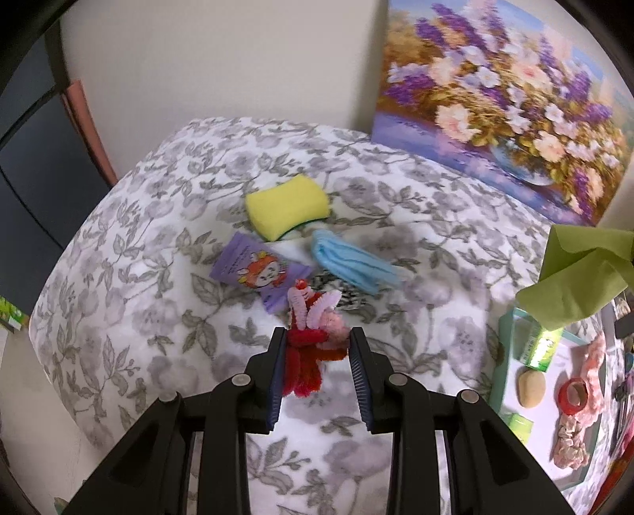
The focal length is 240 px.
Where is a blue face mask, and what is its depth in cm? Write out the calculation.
Location: (344, 260)
Opposite edges: (312, 242), (393, 286)
Size in the image = √((393 - 312)² + (286 - 242)²) = 92 px
Real size ≈ 8.9 cm
Distance from the camera = focal length × real size / size in the image = 240 × 8.9 / 92 = 23.2 cm
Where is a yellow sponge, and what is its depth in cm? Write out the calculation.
Location: (276, 210)
Opposite edges: (251, 221), (325, 193)
Size in the image = √((325 - 251)² + (221 - 193)²) = 79 px
Real size ≈ 9.9 cm
Distance from the camera = focal length × real size / size in the image = 240 × 9.9 / 79 = 30.1 cm
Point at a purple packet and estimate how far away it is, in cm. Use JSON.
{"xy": [247, 263], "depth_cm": 25.5}
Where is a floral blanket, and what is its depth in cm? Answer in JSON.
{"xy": [130, 322], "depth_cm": 23.9}
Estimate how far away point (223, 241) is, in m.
0.299
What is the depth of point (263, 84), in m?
0.437
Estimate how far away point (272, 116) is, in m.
0.499
